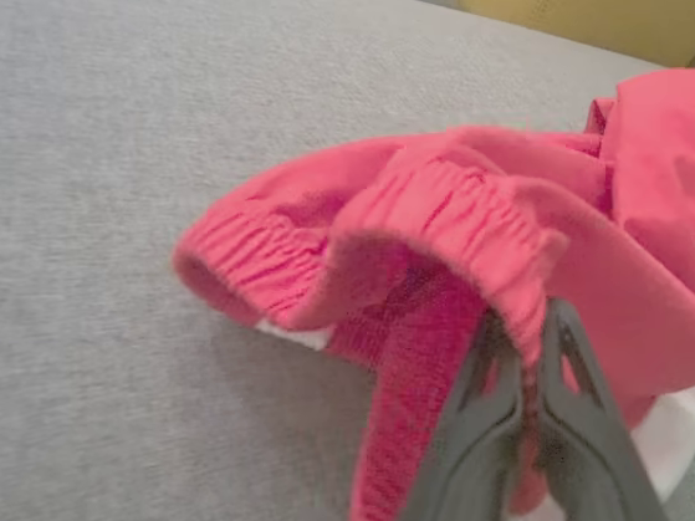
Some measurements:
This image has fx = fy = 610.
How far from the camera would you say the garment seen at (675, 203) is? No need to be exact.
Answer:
18cm.
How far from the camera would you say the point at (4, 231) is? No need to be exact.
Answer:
19cm.
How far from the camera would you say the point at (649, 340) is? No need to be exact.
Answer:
15cm.
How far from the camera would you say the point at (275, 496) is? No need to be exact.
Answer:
16cm.
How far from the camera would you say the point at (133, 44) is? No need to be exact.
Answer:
28cm.
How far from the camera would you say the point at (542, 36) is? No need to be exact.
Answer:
48cm.
